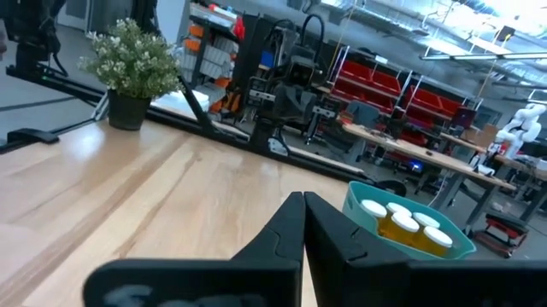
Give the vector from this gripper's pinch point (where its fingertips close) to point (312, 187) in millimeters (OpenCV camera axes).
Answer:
(79, 60, 559)

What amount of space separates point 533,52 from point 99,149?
223.92 inches

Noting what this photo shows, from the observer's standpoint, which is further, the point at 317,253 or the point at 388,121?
the point at 388,121

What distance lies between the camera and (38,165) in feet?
1.28

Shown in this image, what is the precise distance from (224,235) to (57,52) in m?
0.67

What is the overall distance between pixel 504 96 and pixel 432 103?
1.48m

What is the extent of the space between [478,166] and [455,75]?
9.302 ft

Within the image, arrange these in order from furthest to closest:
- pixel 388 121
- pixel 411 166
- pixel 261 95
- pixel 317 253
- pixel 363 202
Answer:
pixel 411 166 → pixel 388 121 → pixel 261 95 → pixel 363 202 → pixel 317 253

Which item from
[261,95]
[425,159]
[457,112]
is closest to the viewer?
[261,95]

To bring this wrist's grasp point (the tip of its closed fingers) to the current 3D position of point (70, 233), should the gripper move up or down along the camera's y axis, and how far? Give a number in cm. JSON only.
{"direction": "down", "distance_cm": 6.7}

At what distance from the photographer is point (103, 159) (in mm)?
463

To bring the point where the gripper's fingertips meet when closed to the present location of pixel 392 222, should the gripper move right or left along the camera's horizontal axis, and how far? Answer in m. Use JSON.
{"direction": "right", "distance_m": 0.192}

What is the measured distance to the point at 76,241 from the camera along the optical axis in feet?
0.96

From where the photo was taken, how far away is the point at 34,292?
0.23 metres

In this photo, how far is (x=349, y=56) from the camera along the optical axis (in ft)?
14.91

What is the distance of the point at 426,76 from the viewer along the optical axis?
4.89 m

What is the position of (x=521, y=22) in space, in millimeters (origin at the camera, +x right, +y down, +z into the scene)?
(3534, -1899, 3945)

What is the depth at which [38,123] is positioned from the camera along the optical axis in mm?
498

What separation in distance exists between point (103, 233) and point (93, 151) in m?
0.22

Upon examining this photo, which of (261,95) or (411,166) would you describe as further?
(411,166)

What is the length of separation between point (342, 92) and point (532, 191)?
9.026ft

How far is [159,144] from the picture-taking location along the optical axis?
1.954ft

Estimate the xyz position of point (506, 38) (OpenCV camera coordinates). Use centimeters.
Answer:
(357.8, -180.0, 425.0)

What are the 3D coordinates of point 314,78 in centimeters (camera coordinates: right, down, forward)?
(7.5, -14.8, 54.0)

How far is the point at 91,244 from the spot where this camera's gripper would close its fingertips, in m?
0.29

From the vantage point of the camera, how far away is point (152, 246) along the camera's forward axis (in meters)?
0.32
